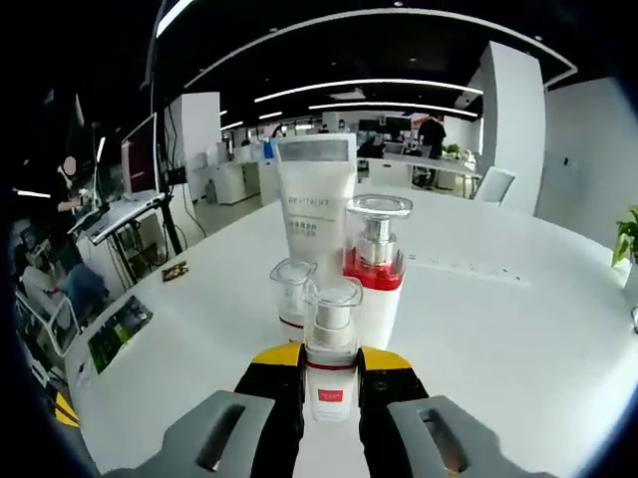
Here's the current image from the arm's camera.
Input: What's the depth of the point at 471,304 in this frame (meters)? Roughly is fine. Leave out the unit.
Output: 0.25
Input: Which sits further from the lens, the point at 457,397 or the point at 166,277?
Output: point at 166,277
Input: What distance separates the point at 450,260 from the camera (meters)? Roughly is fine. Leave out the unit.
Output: 0.36
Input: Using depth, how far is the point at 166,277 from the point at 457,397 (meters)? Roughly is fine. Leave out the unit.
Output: 0.50
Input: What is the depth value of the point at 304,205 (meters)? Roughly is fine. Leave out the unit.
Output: 0.14
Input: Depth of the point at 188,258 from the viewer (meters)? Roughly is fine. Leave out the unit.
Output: 0.39
